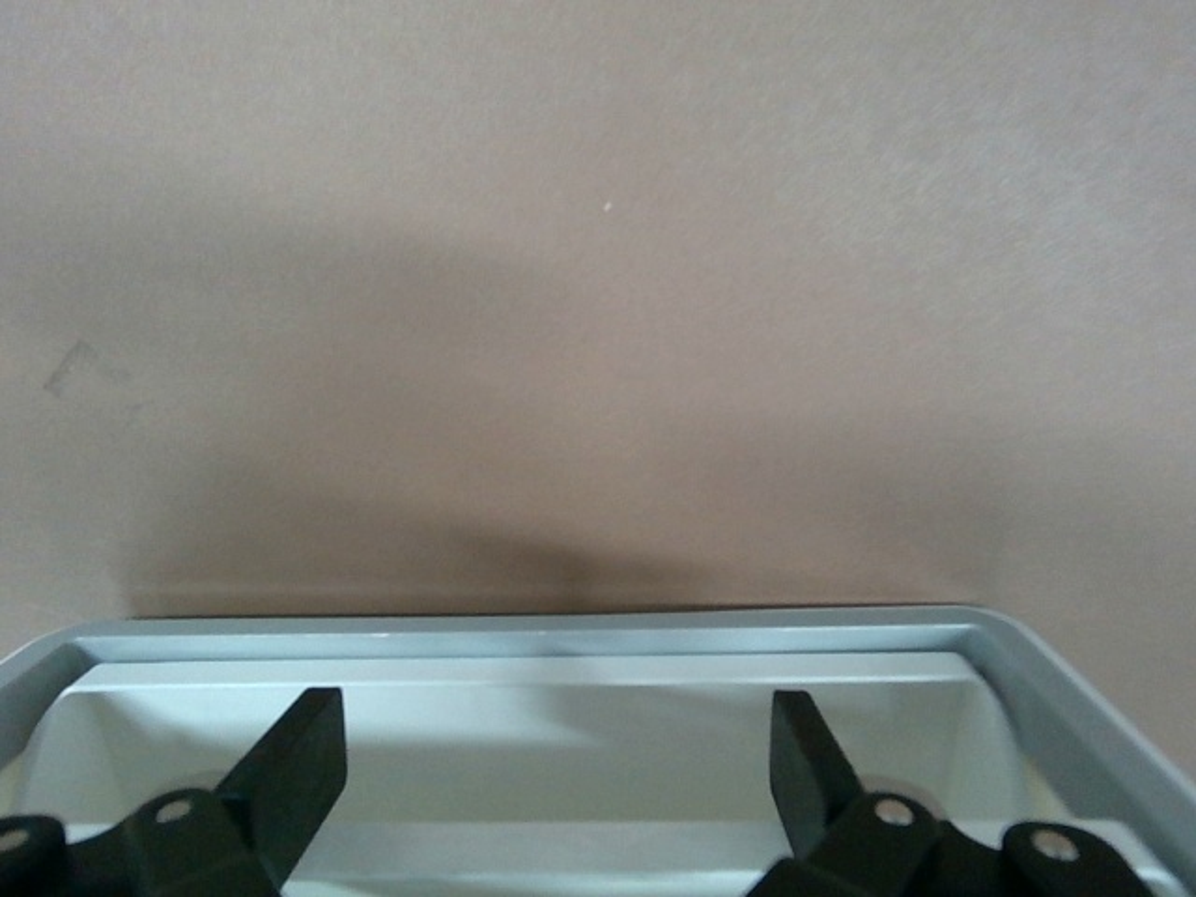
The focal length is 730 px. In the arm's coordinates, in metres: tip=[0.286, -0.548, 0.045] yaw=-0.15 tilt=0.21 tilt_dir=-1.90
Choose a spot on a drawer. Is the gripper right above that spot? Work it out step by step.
Drawer: at (561, 645)
Going straight down, the gripper lands at: (558, 730)
Error right in the picture ≈ -0.003 m
Error up in the picture ≈ -0.002 m
Picture right, in the arm's axes = (cos(yaw), sin(yaw)) = (cos(-0.15), sin(-0.15)) = (0.989, -0.149)
Picture up, in the arm's axes = (-sin(yaw), cos(yaw)) = (0.149, 0.989)
Move = error right × picture right + error up × picture up = -0.003 × (0.989, -0.149) + (-0.002) × (0.149, 0.989) = (-0.003, -0.002) m
Goal = tip + move = (0.286, -0.548) + (-0.003, -0.002) = (0.283, -0.550) m
Distance to move = √((-0.003)² + (-0.002)²) = 0.004 m
Lined up (within 0.02 m)? 0.004 < 0.02, so yes
